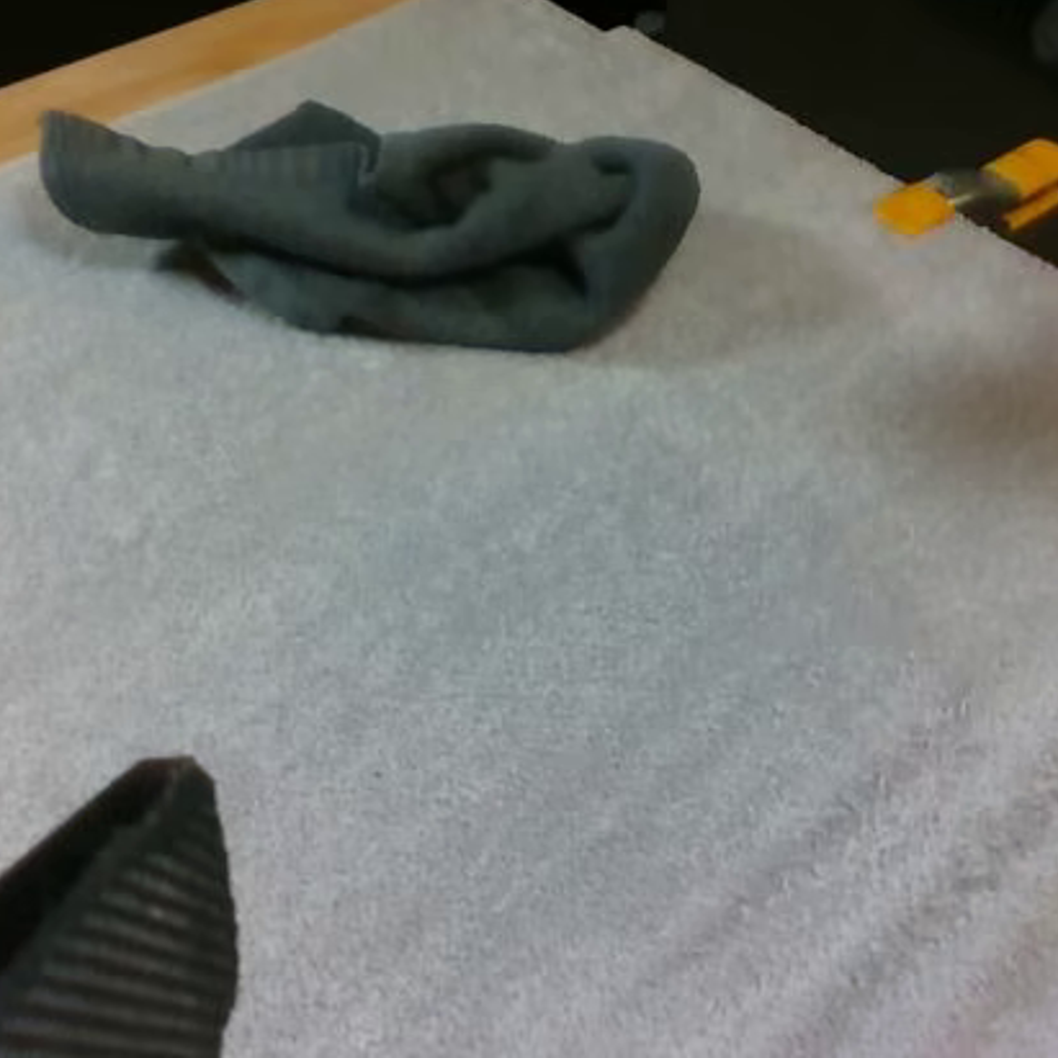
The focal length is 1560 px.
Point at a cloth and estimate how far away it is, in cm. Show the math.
Pixel: (462, 235)
Edge pixels: (47, 186), (668, 257)
Span in pixels = sqrt((668 - 47)^2 + (257 - 186)^2) = 625 px
True span ≈ 24.3 cm
Depth = focal length * true span / span in pixels = 1560 * 24.3 / 625 = 60.7 cm
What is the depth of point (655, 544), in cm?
55.8
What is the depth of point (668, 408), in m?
0.611
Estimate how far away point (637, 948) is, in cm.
44.7
